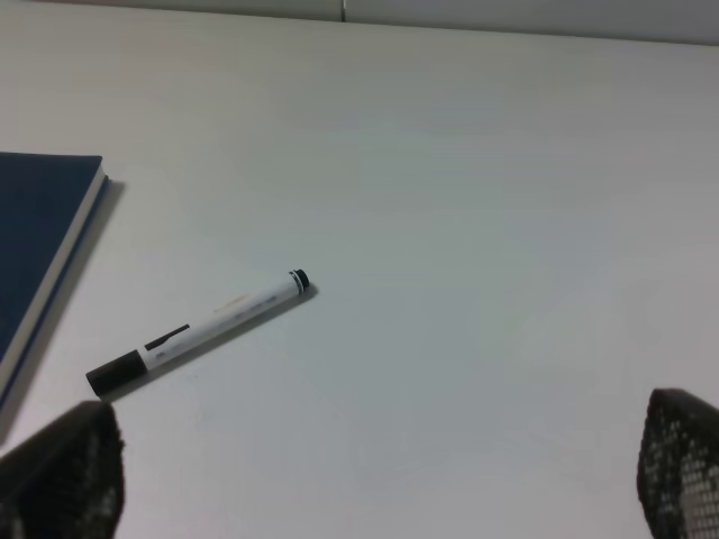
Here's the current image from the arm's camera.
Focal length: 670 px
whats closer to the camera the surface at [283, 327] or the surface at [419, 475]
the surface at [419, 475]
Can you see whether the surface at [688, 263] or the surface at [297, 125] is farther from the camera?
the surface at [297, 125]
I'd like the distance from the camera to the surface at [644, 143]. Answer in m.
0.545 m
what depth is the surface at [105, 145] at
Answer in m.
0.542 m
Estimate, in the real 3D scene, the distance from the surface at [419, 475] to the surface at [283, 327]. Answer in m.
0.126 m
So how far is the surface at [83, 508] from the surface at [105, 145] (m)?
0.486 m
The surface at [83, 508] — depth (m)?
0.103 m
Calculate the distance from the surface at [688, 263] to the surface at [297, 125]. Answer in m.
0.312 m
